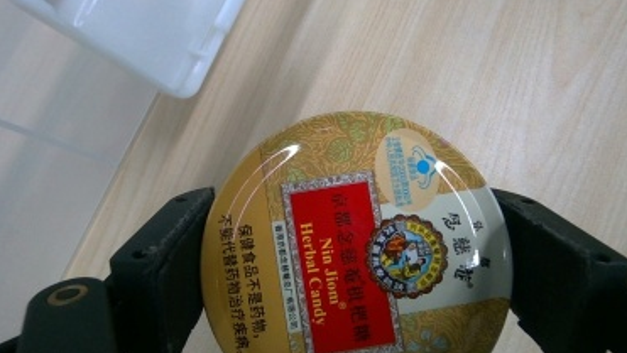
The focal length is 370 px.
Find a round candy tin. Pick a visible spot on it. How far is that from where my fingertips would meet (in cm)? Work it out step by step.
Where the fingertips would meet: pixel (347, 212), depth ≈ 11.4 cm
Round candy tin: pixel (357, 267), depth ≈ 7.5 cm
Forward = object depth - fingertip depth = 7.5 - 11.4 = -3.9 cm
Right of the fingertips ≈ -0.1 cm
Down from the fingertips ≈ 0.9 cm
Distance = √(forward² + right² + down²) = √((-3.9)² + (-0.1)² + 0.9²) = 4.0 cm
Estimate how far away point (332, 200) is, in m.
0.076
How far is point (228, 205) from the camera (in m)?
0.078
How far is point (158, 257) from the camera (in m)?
0.066
